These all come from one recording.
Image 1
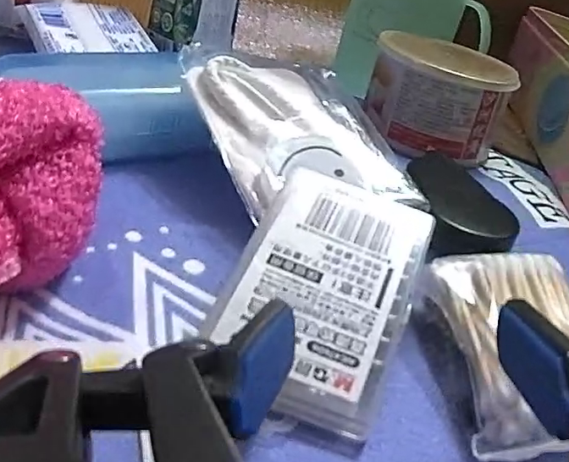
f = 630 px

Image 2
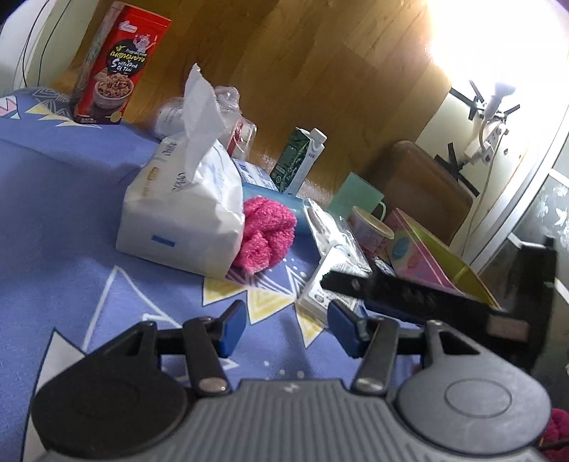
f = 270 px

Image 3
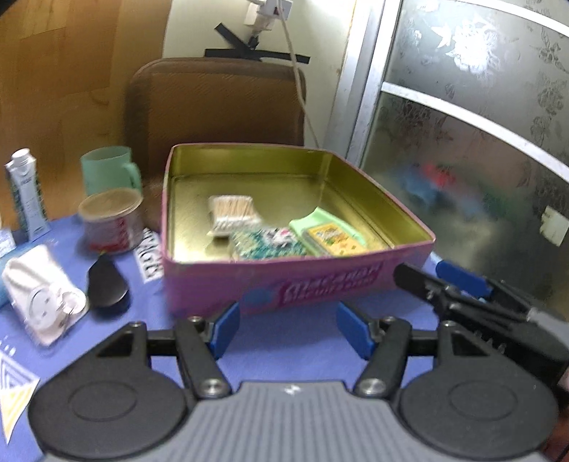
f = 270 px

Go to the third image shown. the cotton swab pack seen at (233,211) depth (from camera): 34 centimeters
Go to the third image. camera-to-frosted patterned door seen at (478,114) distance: 38 centimeters
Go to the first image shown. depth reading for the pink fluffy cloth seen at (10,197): 17 centimeters
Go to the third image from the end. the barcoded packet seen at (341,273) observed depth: 20 centimeters
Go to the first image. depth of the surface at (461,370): 20 centimeters
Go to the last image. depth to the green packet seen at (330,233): 35 centimeters
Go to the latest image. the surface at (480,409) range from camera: 4 centimeters
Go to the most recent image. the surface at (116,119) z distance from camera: 36 centimeters
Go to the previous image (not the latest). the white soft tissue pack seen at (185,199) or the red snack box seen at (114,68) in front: The white soft tissue pack
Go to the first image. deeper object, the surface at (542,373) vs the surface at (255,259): The surface at (255,259)
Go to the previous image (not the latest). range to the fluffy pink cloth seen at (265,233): 22 centimeters
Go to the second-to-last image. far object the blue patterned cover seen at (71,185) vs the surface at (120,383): The blue patterned cover seen at (71,185)
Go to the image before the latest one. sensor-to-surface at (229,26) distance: 35 centimeters
